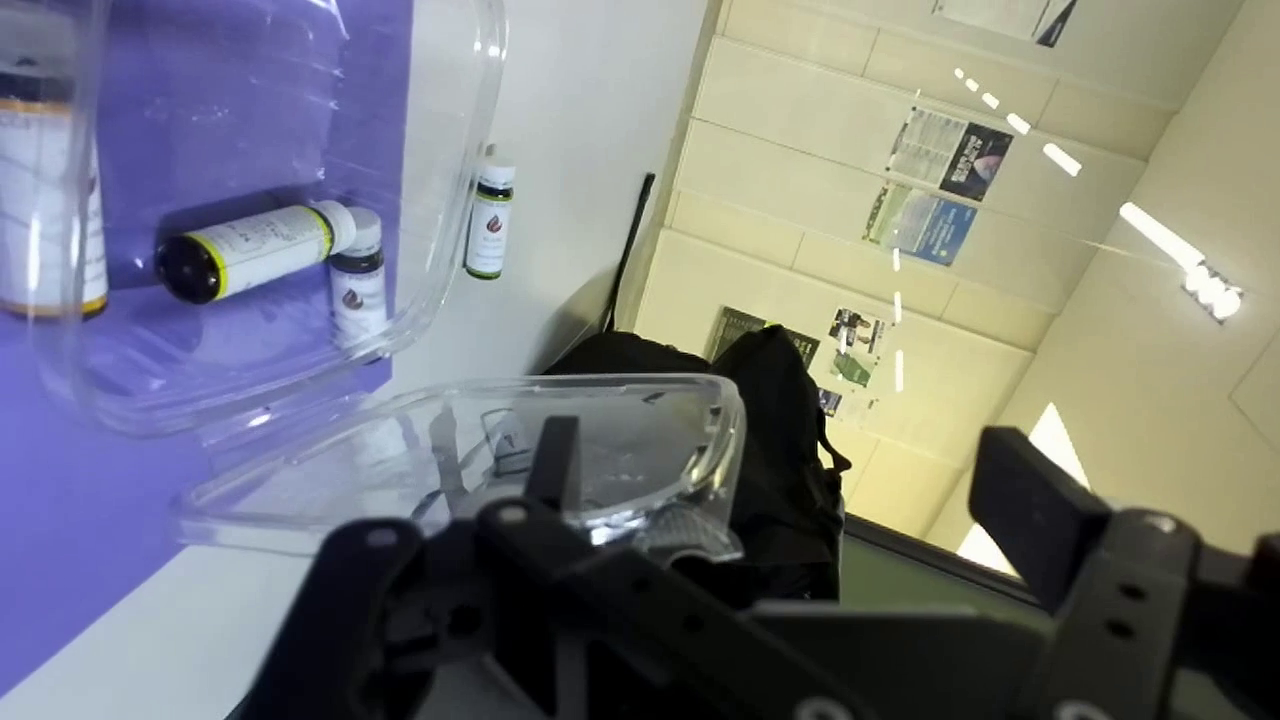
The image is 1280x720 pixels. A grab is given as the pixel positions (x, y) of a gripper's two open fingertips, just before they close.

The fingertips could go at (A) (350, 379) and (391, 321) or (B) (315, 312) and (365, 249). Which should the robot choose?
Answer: B

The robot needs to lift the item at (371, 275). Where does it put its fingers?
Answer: [[289, 292], [339, 152]]

